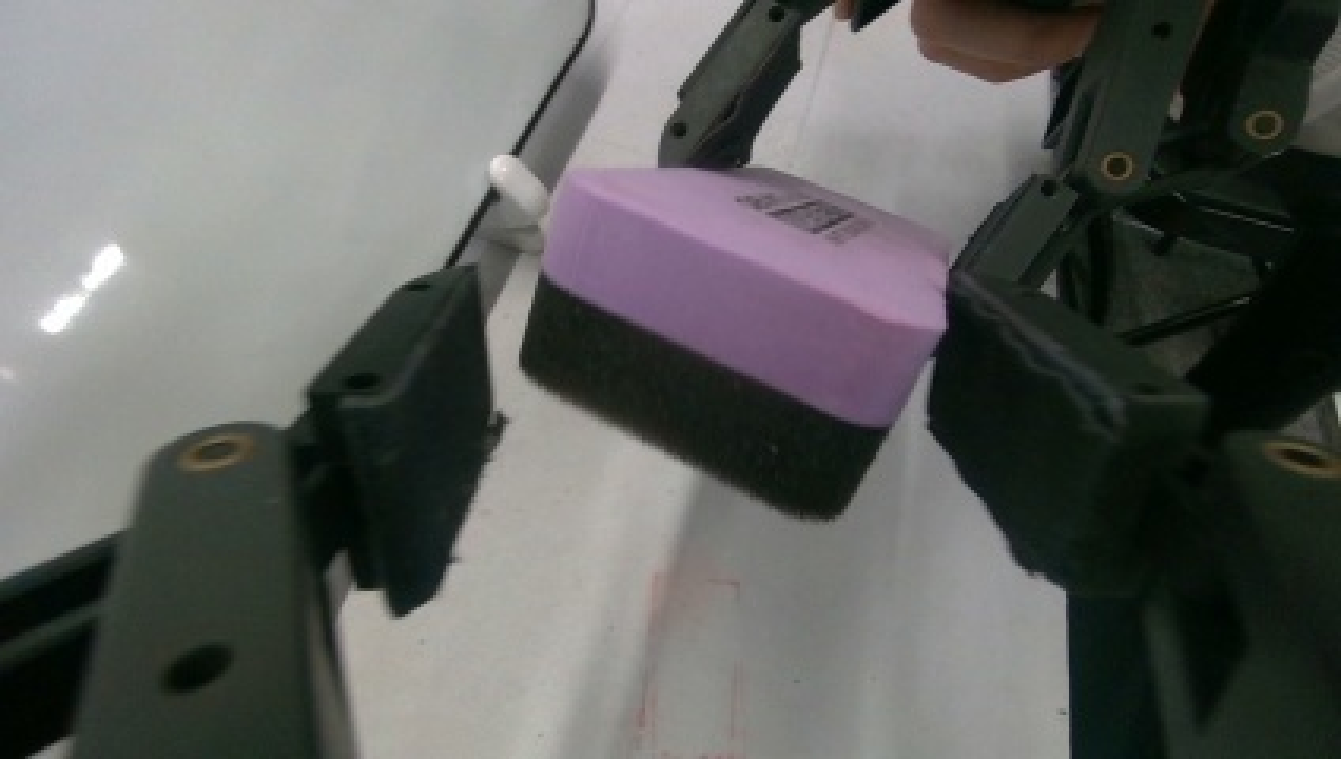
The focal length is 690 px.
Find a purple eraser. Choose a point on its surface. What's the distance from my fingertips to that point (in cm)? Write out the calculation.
Where the fingertips would meet: pixel (701, 350), depth ≈ 10.8 cm
Purple eraser: pixel (741, 260), depth ≈ 8.1 cm
Ahead = object depth − fingertip depth = 8.1 − 10.8 = -2.7 cm
Right of the fingertips ≈ 0.4 cm
Down from the fingertips ≈ -0.9 cm
Straight-line distance = √(ahead² + right² + down²) = √((-2.7)² + 0.4² + (-0.9)²) = 2.9 cm
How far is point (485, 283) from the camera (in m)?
0.230
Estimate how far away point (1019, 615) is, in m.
0.193
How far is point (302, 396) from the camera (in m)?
0.159
